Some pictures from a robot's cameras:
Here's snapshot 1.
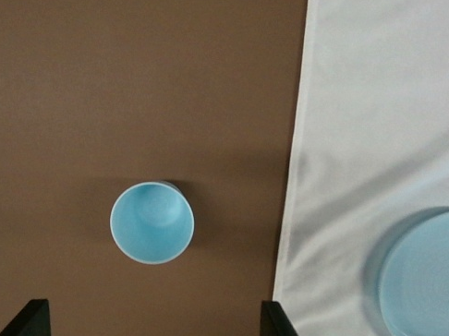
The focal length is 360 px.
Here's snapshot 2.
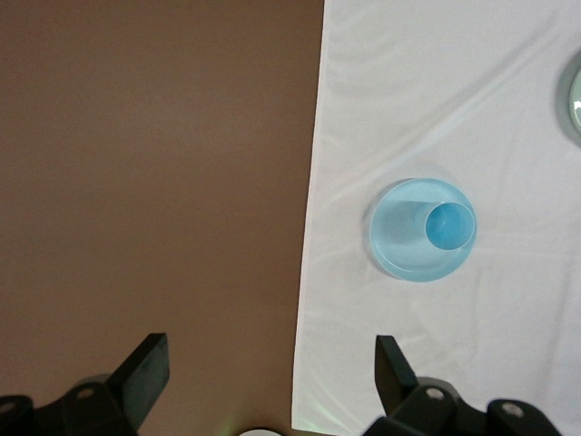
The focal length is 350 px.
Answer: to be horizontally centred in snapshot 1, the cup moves right.
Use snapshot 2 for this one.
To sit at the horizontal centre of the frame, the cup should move left.
